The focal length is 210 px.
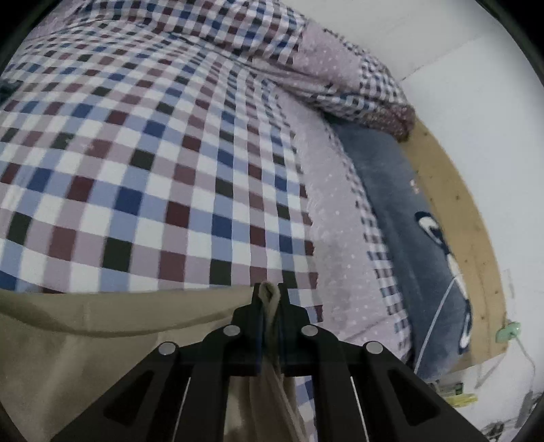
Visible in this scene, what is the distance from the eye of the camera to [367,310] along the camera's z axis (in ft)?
1.159

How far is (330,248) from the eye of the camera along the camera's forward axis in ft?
1.119

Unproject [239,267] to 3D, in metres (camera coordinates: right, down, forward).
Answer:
(-0.029, 0.033, 0.211)

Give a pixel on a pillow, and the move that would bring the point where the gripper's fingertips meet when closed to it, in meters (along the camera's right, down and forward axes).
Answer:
[340,68], offset (0.222, -0.546, 0.328)

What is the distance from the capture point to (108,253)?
0.408 feet

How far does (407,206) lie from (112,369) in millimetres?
715

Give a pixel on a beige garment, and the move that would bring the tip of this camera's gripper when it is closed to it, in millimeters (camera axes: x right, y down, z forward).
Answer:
(102, 323), offset (-108, 23, -35)

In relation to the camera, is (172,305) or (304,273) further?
(304,273)

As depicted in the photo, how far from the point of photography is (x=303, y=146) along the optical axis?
0.417 m

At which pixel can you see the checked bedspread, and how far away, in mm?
(153,153), 181 mm

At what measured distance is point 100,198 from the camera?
13.1 cm

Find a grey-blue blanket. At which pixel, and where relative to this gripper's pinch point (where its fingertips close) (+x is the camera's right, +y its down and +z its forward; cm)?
(401, 218), offset (39.4, -8.6, 39.4)

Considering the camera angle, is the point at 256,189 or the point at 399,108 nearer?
the point at 256,189

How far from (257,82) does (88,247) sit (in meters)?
0.543

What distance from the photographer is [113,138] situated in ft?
0.497

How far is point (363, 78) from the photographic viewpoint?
0.495 metres

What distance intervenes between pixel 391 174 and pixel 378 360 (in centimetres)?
72.1

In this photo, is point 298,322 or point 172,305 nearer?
point 298,322

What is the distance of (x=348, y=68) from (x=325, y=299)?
0.663 m

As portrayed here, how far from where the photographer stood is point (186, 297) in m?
0.158

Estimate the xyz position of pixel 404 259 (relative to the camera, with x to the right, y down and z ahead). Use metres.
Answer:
(0.371, 0.065, 0.479)
